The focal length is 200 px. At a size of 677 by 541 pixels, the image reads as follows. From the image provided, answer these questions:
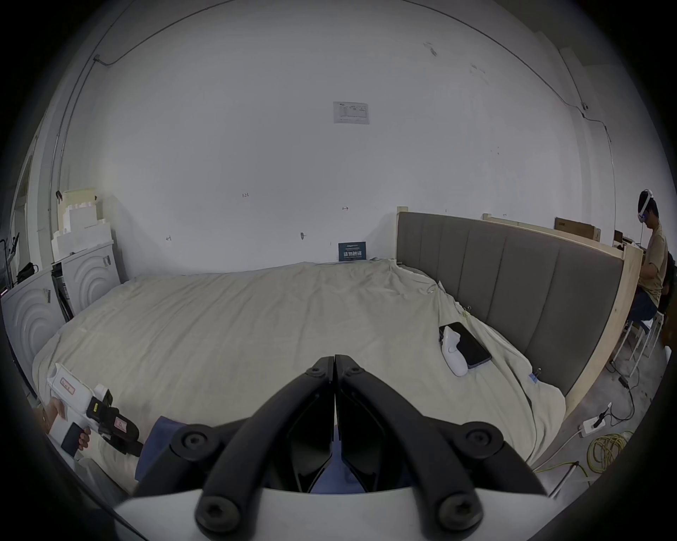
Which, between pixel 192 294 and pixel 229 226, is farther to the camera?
pixel 229 226

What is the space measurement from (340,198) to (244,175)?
2.001 feet

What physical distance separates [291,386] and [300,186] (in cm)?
118.8

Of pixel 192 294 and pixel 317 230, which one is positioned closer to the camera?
pixel 192 294

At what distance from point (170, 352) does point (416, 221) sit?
1.085 m

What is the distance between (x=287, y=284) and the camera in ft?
2.934

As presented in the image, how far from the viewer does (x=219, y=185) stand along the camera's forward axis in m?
1.028

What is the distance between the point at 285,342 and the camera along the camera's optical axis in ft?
1.639

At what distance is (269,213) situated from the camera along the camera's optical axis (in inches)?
44.47

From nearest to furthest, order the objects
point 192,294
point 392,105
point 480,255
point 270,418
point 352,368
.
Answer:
1. point 270,418
2. point 352,368
3. point 480,255
4. point 192,294
5. point 392,105

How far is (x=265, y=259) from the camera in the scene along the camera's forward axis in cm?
120.5

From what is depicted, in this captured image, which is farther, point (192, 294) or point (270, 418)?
point (192, 294)

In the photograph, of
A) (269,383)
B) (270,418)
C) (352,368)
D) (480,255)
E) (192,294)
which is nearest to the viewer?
(270,418)

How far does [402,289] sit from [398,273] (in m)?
0.155

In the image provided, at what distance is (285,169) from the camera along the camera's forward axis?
1.062 metres

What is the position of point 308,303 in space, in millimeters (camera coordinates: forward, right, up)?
(705, -109, -116)

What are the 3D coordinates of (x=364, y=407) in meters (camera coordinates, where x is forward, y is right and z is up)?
(0.065, 0.010, -0.053)

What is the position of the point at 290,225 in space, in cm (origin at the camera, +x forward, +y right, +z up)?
(116.7, -29.2, 27.6)

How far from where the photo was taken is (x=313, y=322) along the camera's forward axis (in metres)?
0.585

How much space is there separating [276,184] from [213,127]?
0.620m

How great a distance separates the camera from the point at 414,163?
113.3cm

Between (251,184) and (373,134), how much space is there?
0.809m

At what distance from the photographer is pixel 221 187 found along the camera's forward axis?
3.399 ft
